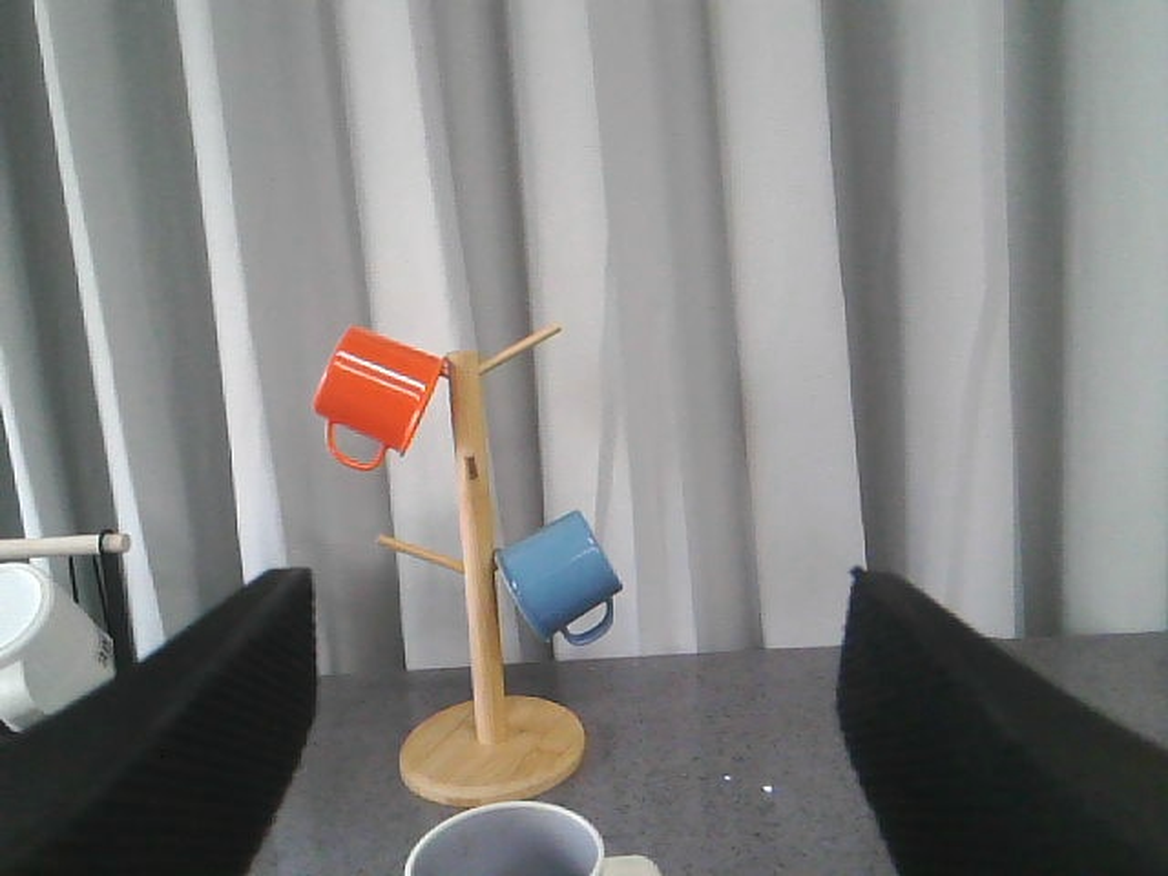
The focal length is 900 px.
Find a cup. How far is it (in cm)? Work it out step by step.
Location: (378, 382)
Edge pixels: (320, 382), (418, 421)
Span in the image = sqrt((418 - 320)**2 + (421 - 382)**2) = 105 px
Real span ~ 6.9 cm
Depth = focal length * real span / span in the image = 900 * 6.9 / 105 = 59.1 cm
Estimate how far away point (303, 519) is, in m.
0.808
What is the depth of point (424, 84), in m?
0.708
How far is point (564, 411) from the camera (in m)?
0.764
